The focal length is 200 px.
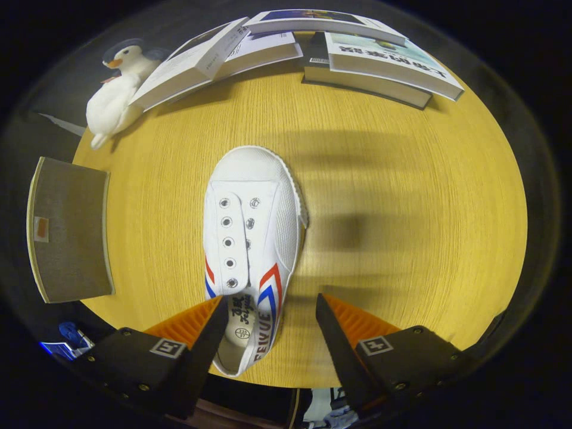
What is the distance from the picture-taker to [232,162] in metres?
0.163

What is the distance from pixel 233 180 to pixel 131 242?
225 millimetres

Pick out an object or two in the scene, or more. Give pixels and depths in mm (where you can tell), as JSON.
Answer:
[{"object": "round wooden table", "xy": [410, 179], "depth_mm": 176}, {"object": "plush duck", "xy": [115, 95]}, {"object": "grey-brown flat panel", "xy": [67, 229]}, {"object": "white canvas shoe", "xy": [255, 226], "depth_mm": 147}]

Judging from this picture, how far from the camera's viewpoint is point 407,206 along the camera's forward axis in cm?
17.4

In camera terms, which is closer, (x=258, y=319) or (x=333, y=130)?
(x=258, y=319)

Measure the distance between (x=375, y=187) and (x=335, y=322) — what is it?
5.78 inches

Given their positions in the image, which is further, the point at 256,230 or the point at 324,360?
the point at 324,360

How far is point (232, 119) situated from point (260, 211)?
0.557ft

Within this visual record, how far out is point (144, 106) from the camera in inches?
8.26

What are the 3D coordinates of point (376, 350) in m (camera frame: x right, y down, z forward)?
(0.043, 0.070, 0.061)

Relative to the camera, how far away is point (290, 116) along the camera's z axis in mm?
211

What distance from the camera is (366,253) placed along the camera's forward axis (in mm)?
177

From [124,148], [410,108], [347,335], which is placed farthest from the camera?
[124,148]

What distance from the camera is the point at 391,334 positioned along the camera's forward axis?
72 millimetres

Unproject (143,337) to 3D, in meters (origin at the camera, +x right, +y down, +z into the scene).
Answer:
(-0.071, 0.071, 0.058)

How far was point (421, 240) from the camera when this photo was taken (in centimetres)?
16.6

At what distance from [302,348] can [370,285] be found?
116mm

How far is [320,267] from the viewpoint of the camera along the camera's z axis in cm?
18.3
